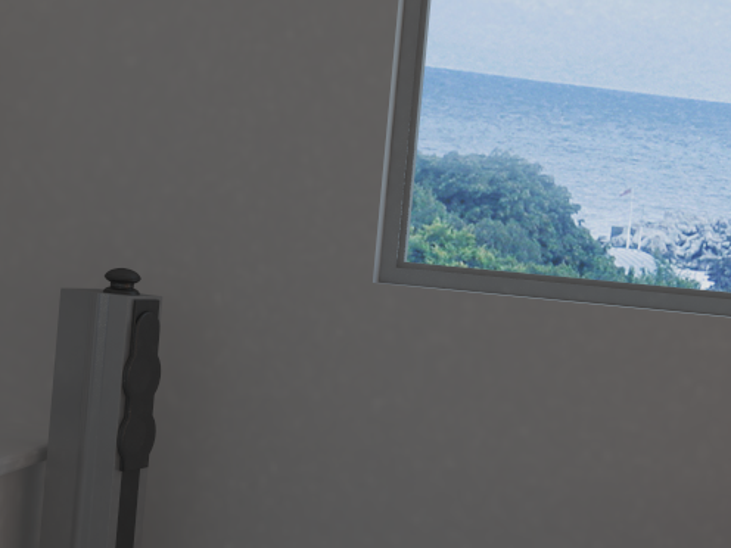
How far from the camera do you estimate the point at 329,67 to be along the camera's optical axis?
3.95 meters

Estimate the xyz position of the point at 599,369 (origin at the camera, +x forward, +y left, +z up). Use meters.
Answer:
(3.81, -0.68, -0.28)

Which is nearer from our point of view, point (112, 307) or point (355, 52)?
point (112, 307)

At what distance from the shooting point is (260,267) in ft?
13.1

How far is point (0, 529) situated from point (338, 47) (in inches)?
67.2

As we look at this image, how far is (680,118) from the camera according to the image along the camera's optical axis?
3893 millimetres

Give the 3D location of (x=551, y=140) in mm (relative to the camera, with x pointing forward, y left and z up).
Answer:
(3963, -565, 404)

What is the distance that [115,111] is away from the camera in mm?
4076

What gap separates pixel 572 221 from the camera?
3952mm

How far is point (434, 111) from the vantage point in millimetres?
4026

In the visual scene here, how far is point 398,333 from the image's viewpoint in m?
3.92

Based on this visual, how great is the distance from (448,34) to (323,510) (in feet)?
4.93

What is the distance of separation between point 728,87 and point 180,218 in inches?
66.8

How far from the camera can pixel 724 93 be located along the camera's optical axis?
387 cm

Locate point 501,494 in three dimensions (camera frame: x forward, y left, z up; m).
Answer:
(3.87, -0.40, -0.65)

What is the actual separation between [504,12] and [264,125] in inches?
31.8

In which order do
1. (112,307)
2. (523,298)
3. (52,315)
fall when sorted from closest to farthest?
(112,307) < (523,298) < (52,315)

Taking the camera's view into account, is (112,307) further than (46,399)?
No

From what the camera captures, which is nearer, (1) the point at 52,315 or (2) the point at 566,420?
(2) the point at 566,420

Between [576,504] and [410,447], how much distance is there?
0.52 metres

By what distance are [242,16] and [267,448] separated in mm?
1321

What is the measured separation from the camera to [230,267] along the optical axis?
13.2ft

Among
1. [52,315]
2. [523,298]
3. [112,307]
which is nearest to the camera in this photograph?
[112,307]
